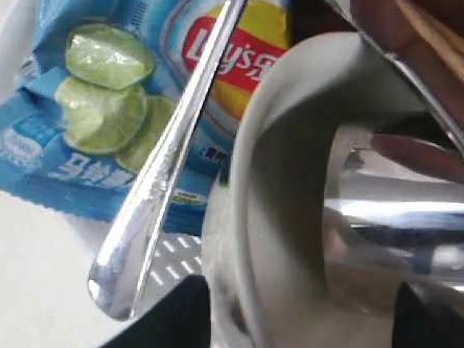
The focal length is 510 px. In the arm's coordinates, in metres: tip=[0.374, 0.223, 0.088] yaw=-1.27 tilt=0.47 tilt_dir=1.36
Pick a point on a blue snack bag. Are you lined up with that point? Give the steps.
Blue snack bag: pixel (126, 21)
Where the gripper would land: (296, 330)
Gap right in the picture ≈ -0.061 m
Gap up in the picture ≈ 0.076 m
Picture right, in the arm's axes = (cos(yaw), sin(yaw)) = (cos(-1.27), sin(-1.27)) = (0.296, -0.955)
Picture up, in the arm's axes = (-sin(yaw), cos(yaw)) = (0.955, 0.296)
Move = gap right × picture right + gap up × picture up = -0.061 × (0.296, -0.955) + 0.076 × (0.955, 0.296) = (0.055, 0.081) m
Target = tip + move = (0.374, 0.223) + (0.055, 0.081) = (0.429, 0.304) m
Length of the move = √(0.055² + 0.081²) = 0.098 m
Lined up (within 0.02 m)? 0.098 ≥ 0.02, so no
